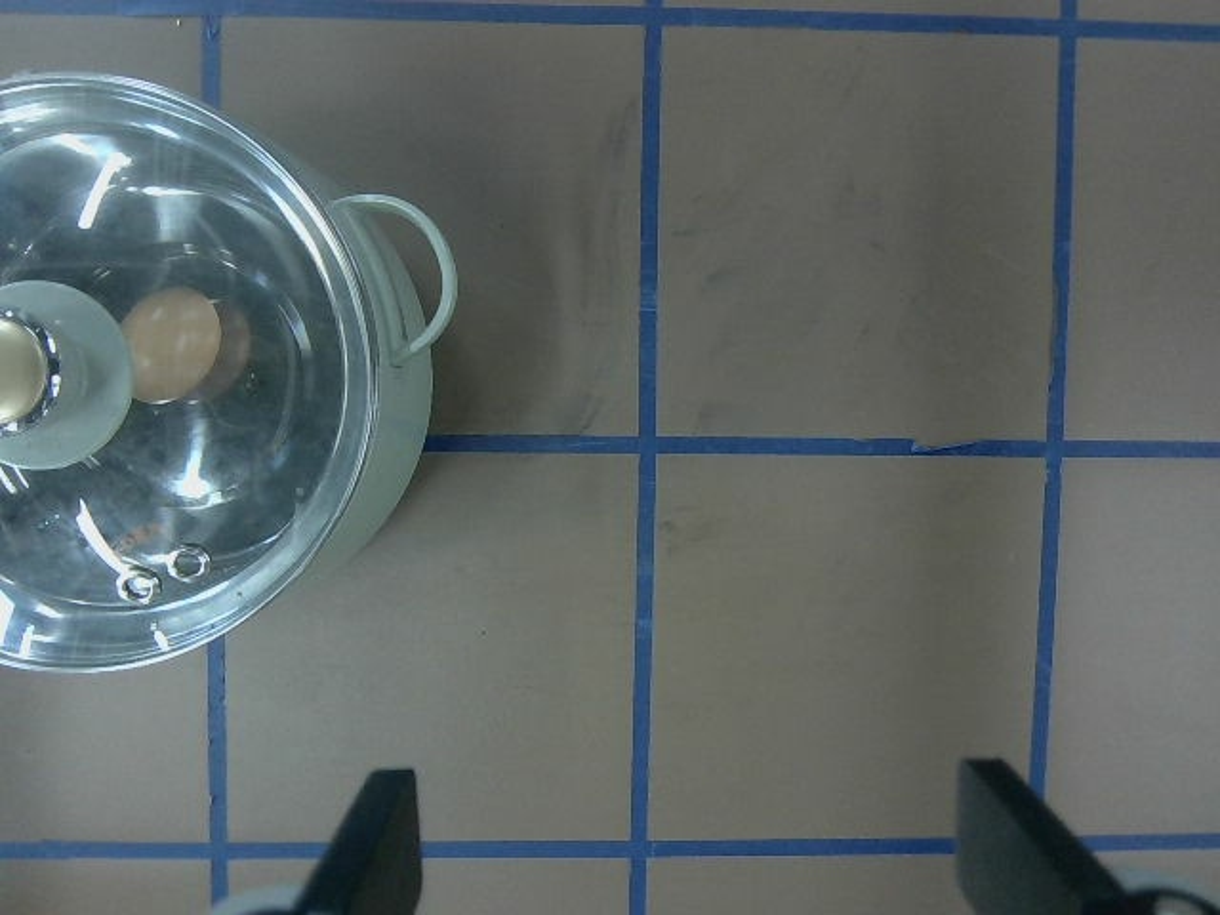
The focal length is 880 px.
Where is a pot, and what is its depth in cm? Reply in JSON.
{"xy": [218, 338], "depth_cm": 42.3}
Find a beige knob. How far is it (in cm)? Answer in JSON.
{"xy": [23, 361], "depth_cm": 29.9}
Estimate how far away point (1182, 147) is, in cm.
50.2
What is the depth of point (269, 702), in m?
0.506
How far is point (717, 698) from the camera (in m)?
0.514
